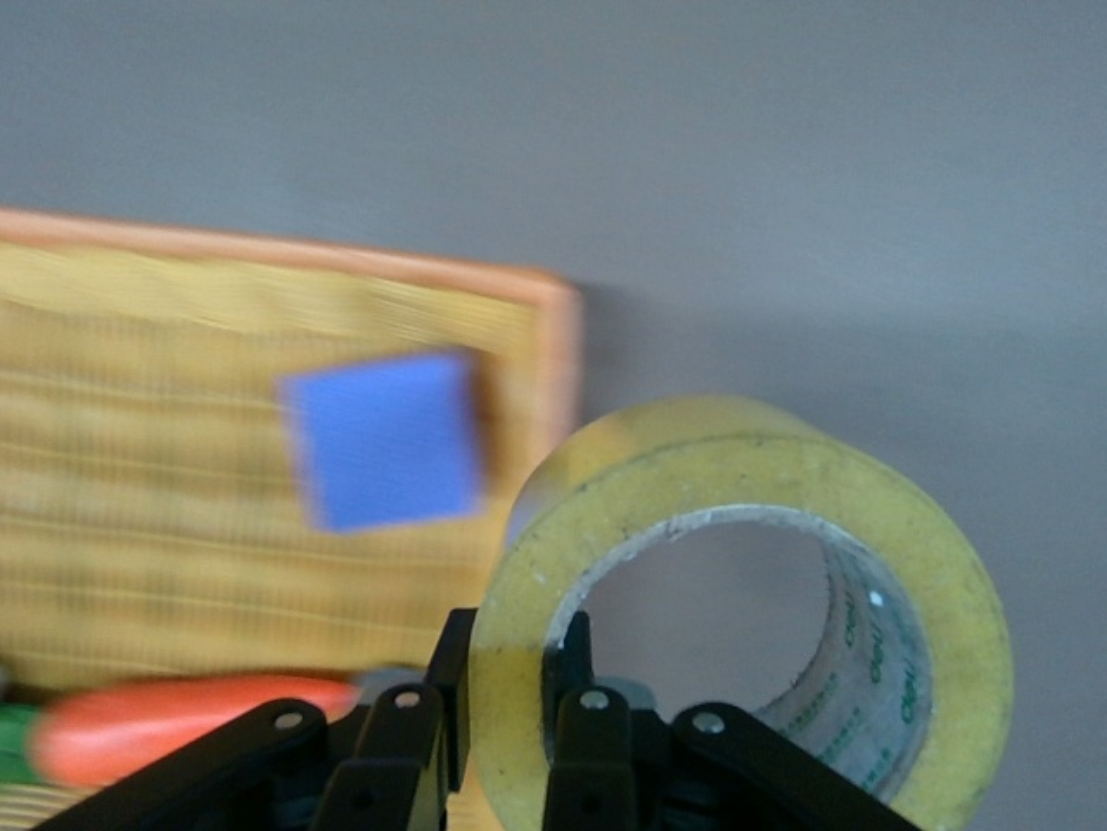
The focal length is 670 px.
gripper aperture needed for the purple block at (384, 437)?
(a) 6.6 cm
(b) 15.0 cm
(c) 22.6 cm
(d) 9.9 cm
(a) 6.6 cm

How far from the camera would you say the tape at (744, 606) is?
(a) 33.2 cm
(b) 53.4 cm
(a) 33.2 cm

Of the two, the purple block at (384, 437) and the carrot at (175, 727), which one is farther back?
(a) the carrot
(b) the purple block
(a) the carrot

